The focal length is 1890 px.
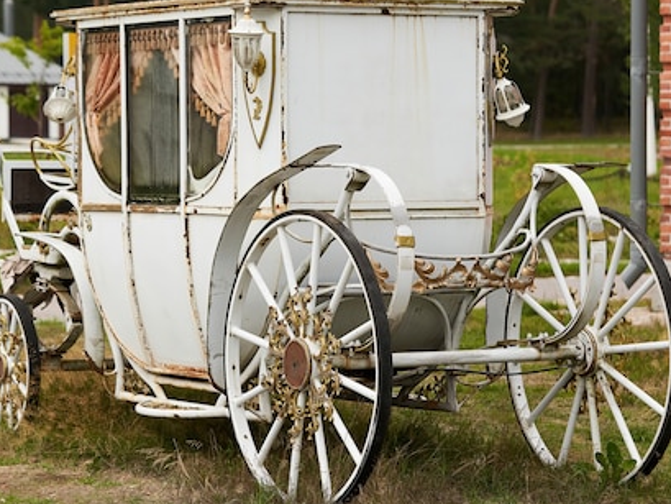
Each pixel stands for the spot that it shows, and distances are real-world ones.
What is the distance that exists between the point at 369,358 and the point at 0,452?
108 inches

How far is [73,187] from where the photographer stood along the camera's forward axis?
1089cm

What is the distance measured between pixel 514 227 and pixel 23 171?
378 cm

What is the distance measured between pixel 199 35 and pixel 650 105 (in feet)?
133

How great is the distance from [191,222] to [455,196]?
1.29m

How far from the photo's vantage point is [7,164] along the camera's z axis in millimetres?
11492

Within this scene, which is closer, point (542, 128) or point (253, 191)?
point (253, 191)

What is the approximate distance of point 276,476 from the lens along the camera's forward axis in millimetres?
8552

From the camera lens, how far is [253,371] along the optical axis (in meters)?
8.70

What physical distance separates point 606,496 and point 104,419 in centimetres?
304

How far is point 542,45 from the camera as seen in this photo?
71.7m

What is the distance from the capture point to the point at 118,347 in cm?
1000

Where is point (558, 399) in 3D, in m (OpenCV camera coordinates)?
(1.40, 0.93, 11.90)

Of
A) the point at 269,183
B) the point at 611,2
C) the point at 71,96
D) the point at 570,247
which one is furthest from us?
the point at 611,2

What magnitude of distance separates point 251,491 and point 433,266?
1296mm

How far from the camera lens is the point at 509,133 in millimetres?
79505

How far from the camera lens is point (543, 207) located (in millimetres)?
22475

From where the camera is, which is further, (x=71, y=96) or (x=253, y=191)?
(x=71, y=96)

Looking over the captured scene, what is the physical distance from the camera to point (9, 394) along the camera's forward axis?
10.5 m

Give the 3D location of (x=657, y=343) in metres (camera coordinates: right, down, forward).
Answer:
(1.48, 0.42, 8.69)

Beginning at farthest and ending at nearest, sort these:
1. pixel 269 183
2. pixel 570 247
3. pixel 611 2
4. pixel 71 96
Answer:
pixel 611 2 → pixel 570 247 → pixel 71 96 → pixel 269 183

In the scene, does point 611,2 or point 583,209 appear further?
point 611,2

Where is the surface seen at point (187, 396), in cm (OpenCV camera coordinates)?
(-84, 82, 1073)
